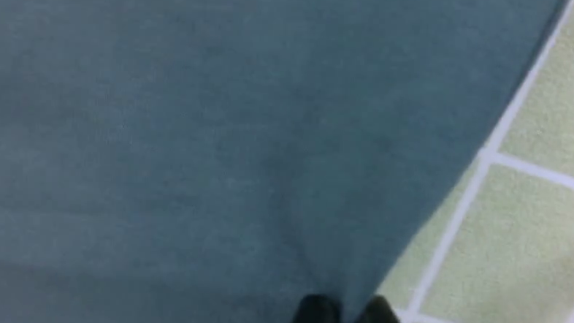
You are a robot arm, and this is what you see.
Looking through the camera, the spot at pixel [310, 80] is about 13.1 centimeters away.
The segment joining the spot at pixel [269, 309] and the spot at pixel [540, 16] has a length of 8.3 centimeters.
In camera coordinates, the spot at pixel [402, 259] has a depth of 14.8 centimeters.
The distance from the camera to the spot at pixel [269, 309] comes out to 14.7 centimeters.
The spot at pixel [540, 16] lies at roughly 12.3 centimeters from the camera.
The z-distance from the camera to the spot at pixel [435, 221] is 14.4 centimeters.
